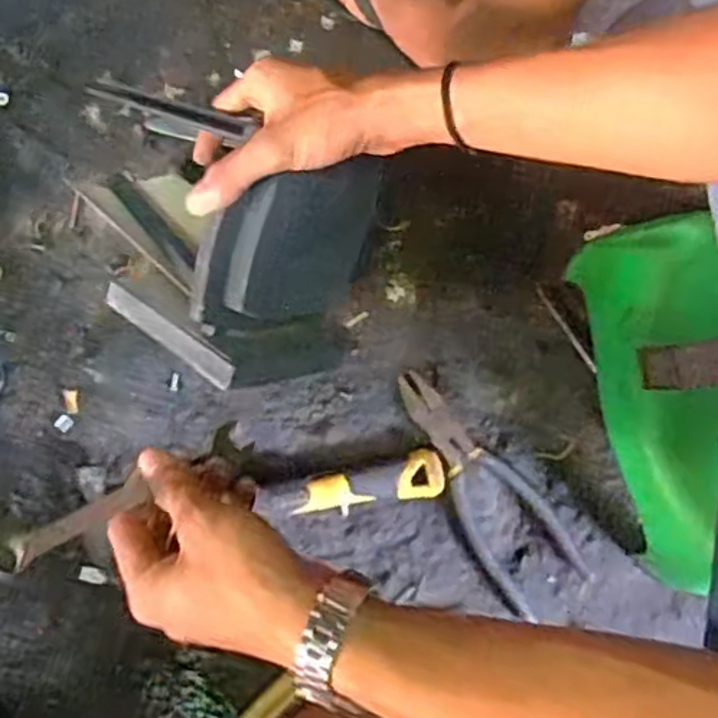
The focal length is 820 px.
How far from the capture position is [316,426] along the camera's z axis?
68.2 cm

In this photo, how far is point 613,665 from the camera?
1.163 ft

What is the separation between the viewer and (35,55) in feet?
2.21

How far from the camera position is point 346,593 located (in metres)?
0.41

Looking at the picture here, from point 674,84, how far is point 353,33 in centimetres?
39.0

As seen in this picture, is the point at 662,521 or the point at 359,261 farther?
the point at 359,261

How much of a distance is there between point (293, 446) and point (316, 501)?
47 millimetres

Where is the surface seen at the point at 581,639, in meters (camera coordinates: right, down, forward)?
(0.088, 0.110, 0.373)

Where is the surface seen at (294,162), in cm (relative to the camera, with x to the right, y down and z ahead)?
(-3.7, -11.3, 46.0)

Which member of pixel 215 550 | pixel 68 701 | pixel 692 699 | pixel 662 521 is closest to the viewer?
pixel 692 699

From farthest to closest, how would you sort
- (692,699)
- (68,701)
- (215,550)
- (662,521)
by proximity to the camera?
(68,701) > (662,521) > (215,550) > (692,699)

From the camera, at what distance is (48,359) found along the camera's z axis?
2.170 ft

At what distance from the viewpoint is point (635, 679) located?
34.8 cm

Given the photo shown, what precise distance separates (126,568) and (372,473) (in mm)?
284

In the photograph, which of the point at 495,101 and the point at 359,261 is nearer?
the point at 495,101

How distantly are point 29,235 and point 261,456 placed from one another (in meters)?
0.27

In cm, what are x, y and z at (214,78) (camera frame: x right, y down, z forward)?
(-12.4, -24.1, 67.3)

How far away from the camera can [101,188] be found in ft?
1.95

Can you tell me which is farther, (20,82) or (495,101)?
(20,82)

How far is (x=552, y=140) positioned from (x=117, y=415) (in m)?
0.41

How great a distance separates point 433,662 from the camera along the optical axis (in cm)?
37.5

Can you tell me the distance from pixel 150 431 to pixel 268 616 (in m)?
0.30

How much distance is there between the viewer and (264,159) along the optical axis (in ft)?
1.51
